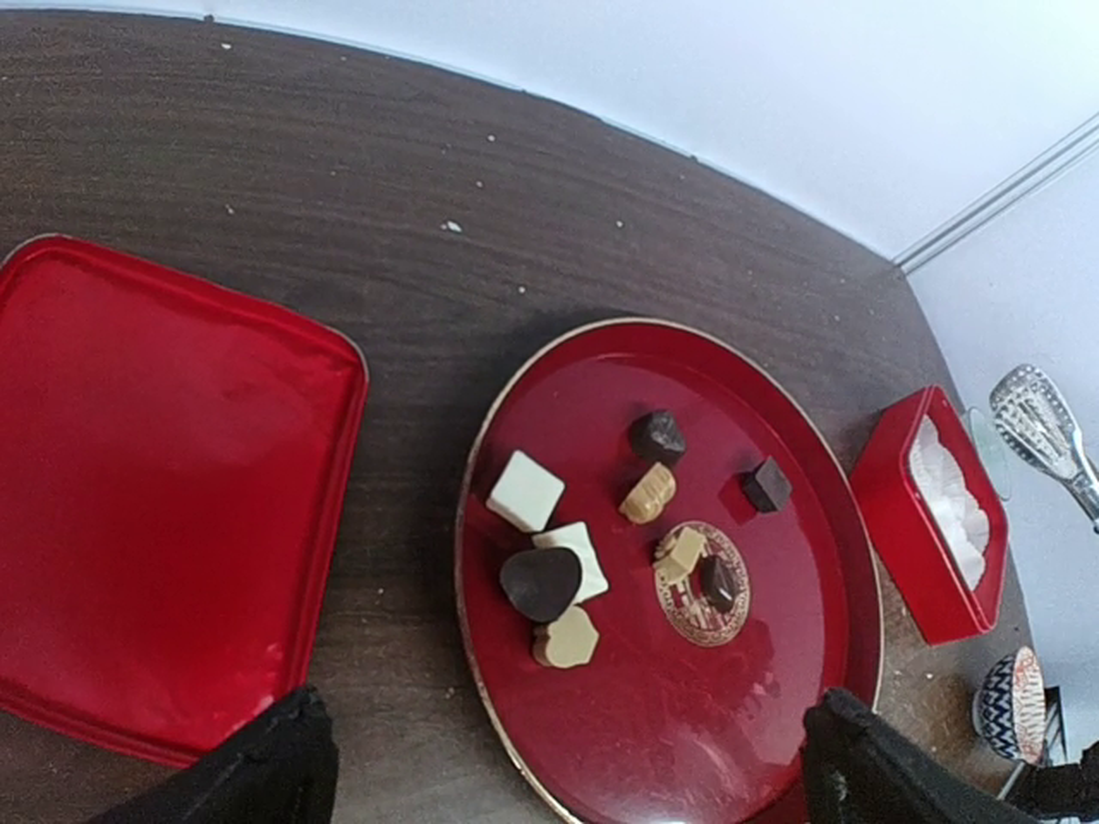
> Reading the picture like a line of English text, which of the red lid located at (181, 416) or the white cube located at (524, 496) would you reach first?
the red lid
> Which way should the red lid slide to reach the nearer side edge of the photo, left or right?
left
